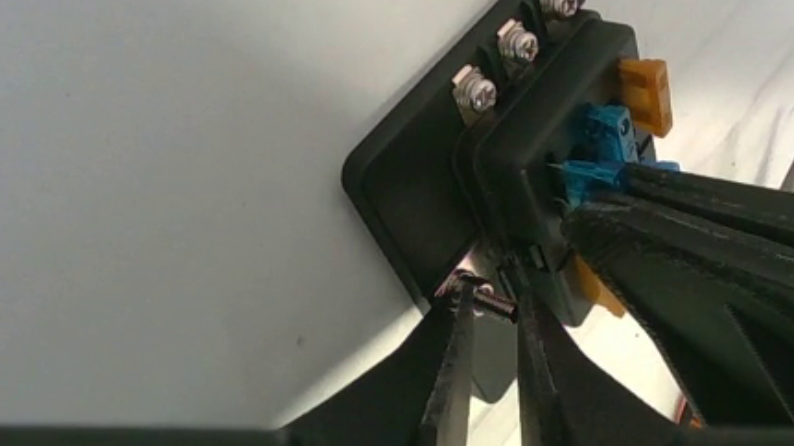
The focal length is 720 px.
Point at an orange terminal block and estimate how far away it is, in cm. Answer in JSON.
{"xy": [643, 78], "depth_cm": 15.2}
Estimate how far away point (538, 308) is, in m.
0.133
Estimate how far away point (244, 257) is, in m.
0.115
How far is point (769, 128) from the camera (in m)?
0.316
